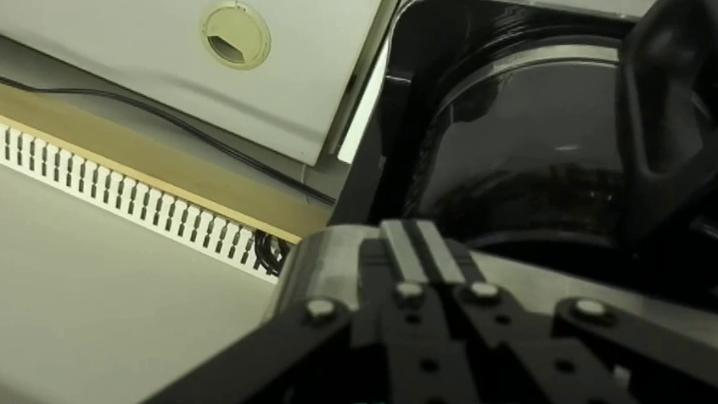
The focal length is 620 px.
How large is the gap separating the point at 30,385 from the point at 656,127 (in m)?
0.421

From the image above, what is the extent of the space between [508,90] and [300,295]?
7.28 inches

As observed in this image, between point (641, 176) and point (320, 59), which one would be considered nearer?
point (641, 176)

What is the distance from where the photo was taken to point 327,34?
54.3cm

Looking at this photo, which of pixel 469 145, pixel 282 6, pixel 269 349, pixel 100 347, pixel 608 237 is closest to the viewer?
pixel 269 349

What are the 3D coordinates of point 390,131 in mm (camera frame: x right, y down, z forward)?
(17, -38, 338)

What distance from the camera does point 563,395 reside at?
96 millimetres

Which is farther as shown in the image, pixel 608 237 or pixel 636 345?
pixel 608 237

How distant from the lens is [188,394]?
0.312ft

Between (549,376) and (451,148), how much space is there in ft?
0.676

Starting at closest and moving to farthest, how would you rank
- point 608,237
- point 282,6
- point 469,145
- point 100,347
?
1. point 608,237
2. point 469,145
3. point 100,347
4. point 282,6

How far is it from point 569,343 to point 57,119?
517 millimetres

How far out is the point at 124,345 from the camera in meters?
0.463

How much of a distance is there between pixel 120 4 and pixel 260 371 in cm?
55.4

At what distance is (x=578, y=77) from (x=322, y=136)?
13.26 inches

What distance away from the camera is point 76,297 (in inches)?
18.82

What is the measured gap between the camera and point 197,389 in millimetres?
96

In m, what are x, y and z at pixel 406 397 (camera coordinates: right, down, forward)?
(0.007, 0.029, 0.093)

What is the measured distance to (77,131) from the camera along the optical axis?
20.26 inches

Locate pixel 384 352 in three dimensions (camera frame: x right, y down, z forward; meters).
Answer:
(0.004, 0.028, 0.117)

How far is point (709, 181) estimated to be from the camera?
19.5 cm

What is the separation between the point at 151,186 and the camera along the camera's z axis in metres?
0.507

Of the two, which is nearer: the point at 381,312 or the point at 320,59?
the point at 381,312
